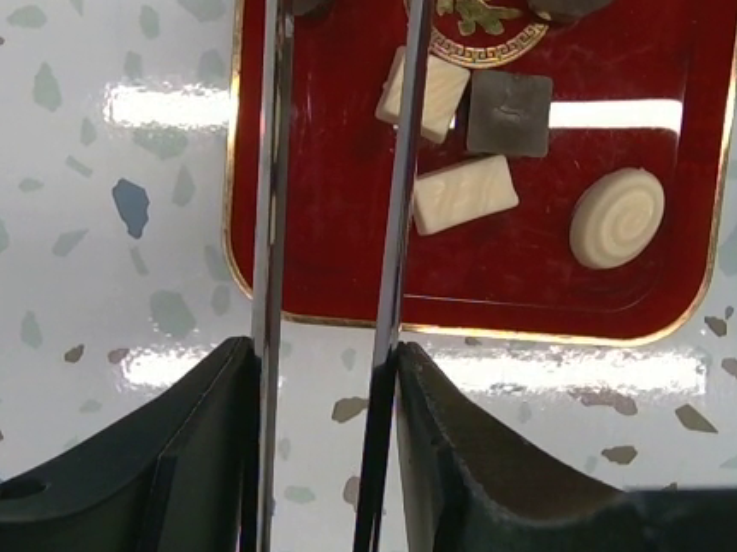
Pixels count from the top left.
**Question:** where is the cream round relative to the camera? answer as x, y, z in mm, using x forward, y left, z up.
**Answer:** 228, -89, 9

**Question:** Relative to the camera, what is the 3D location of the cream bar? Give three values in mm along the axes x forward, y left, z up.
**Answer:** 225, -35, 17

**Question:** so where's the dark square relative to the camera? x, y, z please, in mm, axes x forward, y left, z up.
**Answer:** 220, -49, 43

